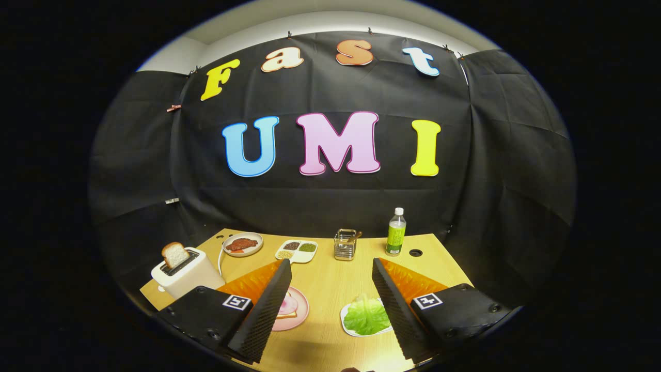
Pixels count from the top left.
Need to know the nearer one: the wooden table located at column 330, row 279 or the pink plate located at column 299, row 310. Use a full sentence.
The nearer to the camera, of the wooden table located at column 330, row 279 and the pink plate located at column 299, row 310, is the pink plate.
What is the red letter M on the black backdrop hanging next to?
The M is pinkish-purple, not red; it's between the U and the I.
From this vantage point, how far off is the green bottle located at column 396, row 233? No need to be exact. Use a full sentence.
The scene depth at the green bottle located at column 396, row 233 is 57cm.
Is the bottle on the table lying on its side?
No, it's standing upright.
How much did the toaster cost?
Can't tell from the photo.
